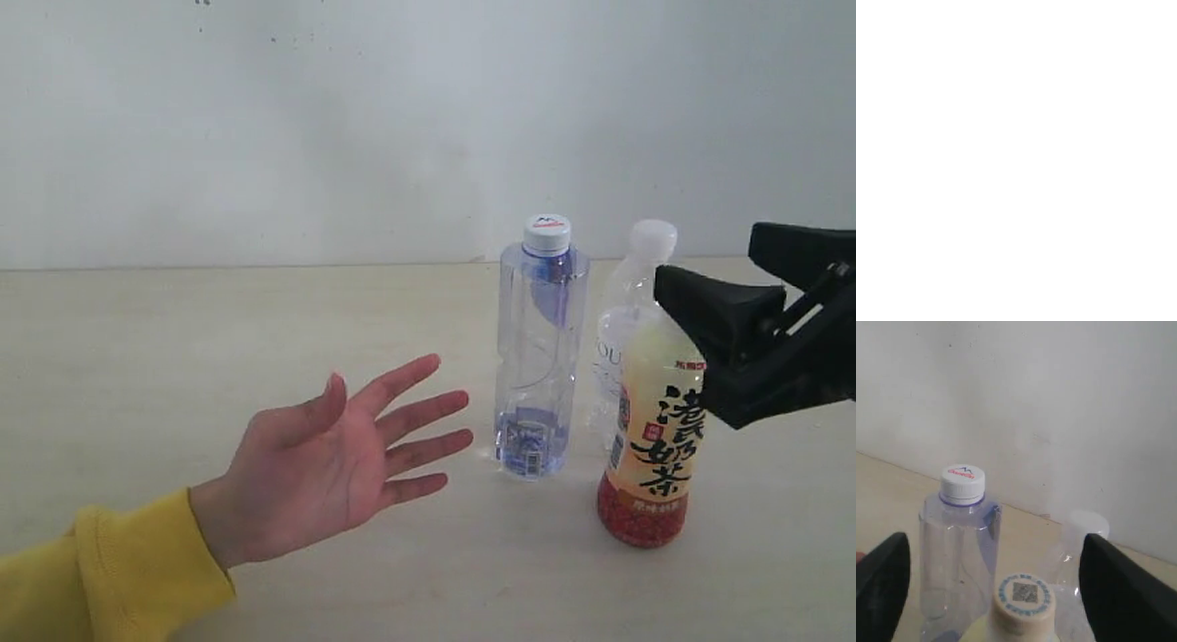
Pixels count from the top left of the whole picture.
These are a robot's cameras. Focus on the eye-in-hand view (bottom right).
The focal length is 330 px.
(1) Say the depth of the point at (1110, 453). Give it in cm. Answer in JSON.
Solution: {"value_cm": 50.7}
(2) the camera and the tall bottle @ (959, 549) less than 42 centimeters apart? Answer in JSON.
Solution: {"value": true}
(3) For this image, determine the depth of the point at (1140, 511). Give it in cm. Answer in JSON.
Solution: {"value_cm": 52.4}
